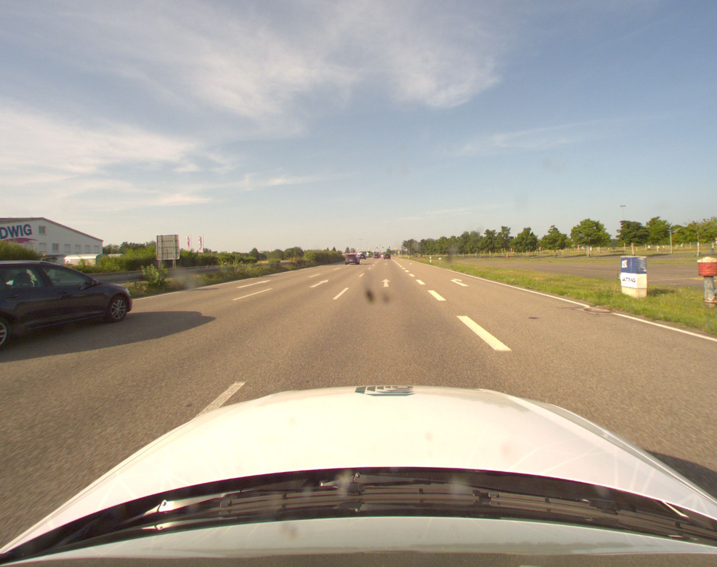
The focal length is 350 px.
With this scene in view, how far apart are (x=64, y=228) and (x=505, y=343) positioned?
74167mm

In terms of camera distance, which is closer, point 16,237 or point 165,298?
point 165,298

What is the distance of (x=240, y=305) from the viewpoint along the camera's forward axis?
1122 centimetres

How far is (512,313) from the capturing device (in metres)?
8.80

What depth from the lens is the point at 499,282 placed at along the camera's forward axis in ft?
57.2

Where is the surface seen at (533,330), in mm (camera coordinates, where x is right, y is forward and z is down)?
(3397, 6758, 894)

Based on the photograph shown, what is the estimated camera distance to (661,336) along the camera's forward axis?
6120mm

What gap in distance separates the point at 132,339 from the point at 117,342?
0.31m

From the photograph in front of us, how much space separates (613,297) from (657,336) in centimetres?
554

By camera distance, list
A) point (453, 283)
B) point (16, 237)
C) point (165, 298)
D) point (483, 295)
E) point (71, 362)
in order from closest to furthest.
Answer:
point (71, 362) → point (483, 295) → point (165, 298) → point (453, 283) → point (16, 237)

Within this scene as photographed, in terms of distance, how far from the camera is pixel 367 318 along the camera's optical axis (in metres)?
8.68

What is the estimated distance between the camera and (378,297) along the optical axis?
12.7m

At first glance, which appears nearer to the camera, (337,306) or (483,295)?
(337,306)

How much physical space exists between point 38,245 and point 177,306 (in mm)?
60190

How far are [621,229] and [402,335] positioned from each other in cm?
6342

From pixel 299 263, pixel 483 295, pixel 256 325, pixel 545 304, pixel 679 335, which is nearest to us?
pixel 679 335

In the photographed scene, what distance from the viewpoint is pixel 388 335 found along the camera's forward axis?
678 cm

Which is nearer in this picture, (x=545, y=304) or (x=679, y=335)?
(x=679, y=335)

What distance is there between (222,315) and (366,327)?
4.05m

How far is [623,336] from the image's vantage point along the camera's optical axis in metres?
6.12

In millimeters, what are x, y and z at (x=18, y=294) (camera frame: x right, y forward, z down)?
(-5893, 6578, 150)

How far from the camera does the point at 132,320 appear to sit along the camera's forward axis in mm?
9105

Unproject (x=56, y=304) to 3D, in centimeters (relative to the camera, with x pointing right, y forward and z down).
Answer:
(-568, 712, 35)
